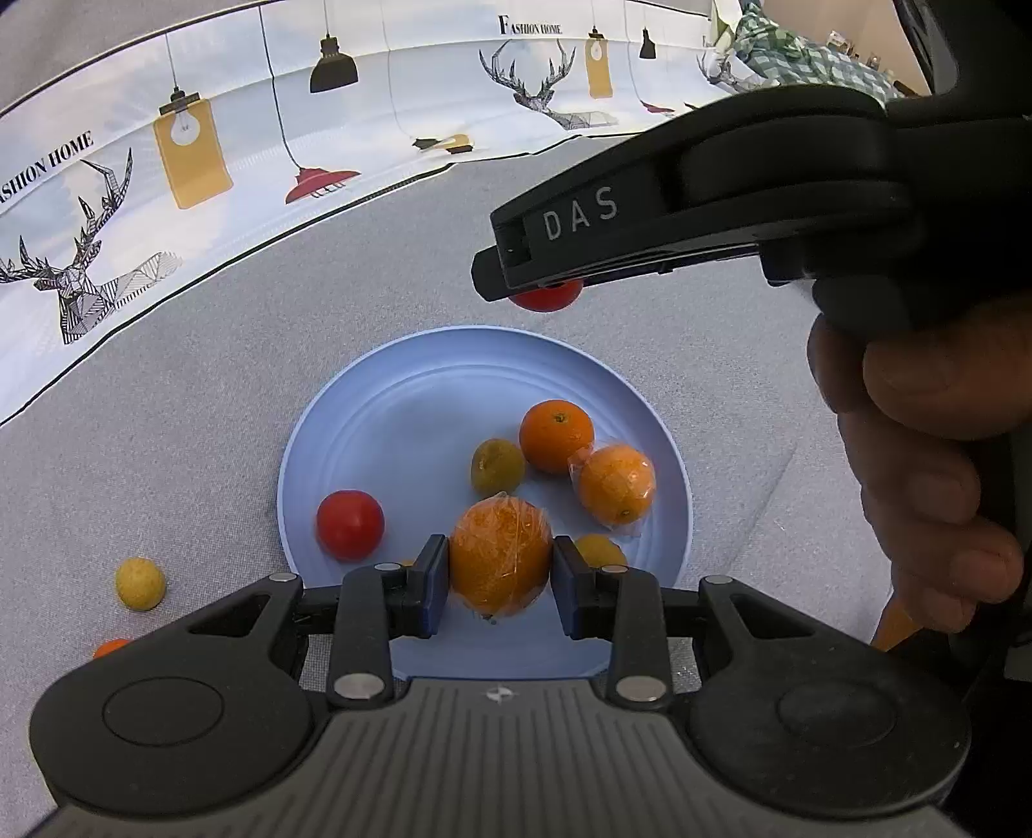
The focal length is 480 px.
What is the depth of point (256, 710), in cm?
5.0
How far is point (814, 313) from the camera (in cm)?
38.1
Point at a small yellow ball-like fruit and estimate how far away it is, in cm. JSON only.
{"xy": [139, 584], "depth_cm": 16.7}
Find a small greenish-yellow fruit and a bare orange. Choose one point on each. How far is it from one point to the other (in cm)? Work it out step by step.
Small greenish-yellow fruit: at (497, 466), depth ~ 22.2 cm
Bare orange: at (556, 436), depth ~ 23.0 cm
Offset across the image ~ 3.1 cm
Depth offset = 23.0 - 22.2 = 0.8 cm
Distance = sqrt(offset across the image**2 + depth offset**2) = sqrt(3.1**2 + 0.8**2) = 3.2 cm
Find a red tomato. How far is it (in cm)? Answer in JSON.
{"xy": [350, 524], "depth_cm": 19.5}
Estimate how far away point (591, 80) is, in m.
0.606
